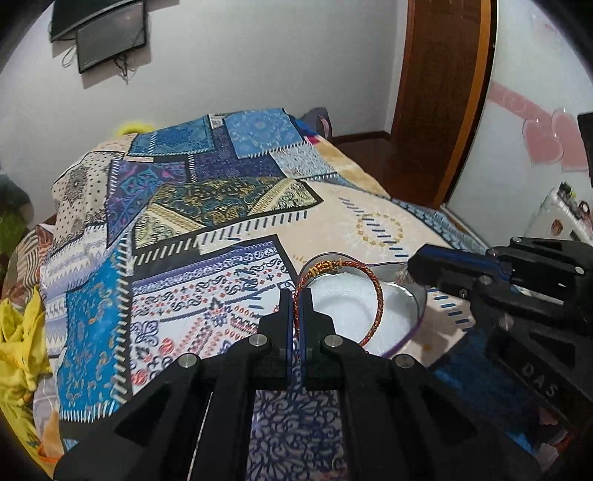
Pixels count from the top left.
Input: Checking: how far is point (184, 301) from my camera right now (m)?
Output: 0.19
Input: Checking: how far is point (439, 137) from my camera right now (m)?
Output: 1.40
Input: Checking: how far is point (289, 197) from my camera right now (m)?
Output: 0.29
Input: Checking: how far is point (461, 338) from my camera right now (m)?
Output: 0.14
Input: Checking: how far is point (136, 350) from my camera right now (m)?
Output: 0.14
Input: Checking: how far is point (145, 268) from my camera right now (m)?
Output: 0.20
